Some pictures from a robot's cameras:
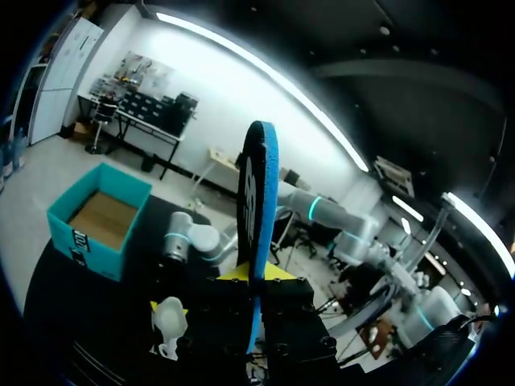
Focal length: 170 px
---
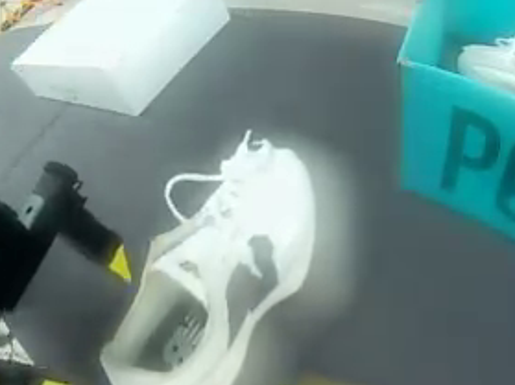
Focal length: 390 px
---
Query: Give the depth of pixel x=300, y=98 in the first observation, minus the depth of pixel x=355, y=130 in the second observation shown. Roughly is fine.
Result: 221 centimeters
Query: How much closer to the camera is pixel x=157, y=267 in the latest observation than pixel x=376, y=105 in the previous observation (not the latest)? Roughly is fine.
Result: 203 centimeters
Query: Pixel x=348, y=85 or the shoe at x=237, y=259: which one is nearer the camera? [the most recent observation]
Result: The shoe at x=237, y=259
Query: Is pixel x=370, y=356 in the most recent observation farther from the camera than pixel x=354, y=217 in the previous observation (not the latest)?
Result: No
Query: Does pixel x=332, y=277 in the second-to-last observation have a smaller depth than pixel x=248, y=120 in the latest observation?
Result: No
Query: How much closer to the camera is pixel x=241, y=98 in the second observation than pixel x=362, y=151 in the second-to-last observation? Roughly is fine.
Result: 300 centimeters
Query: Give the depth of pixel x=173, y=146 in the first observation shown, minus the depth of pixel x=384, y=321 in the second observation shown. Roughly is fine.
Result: 240 centimeters
